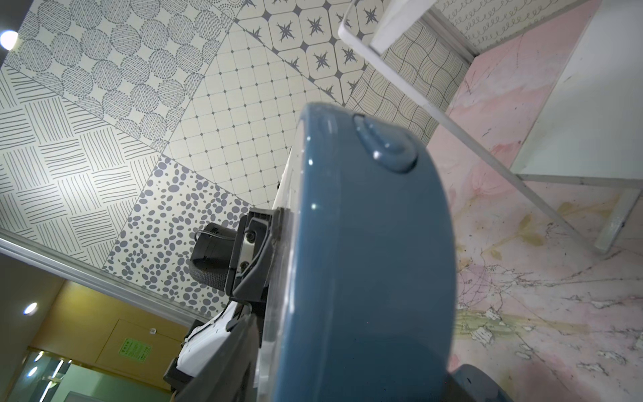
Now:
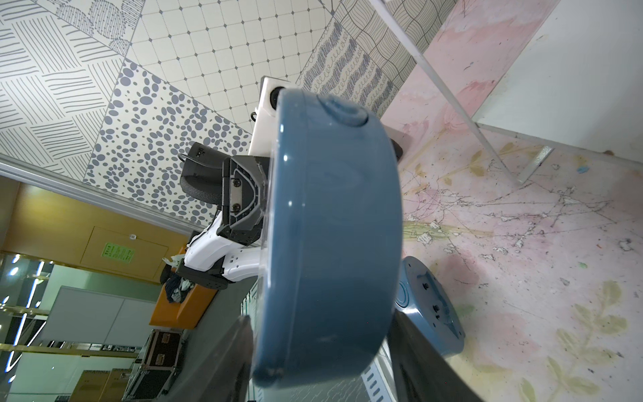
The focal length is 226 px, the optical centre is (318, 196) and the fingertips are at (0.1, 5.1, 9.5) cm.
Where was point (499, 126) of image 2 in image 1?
[550, 174]
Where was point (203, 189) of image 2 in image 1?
[210, 271]
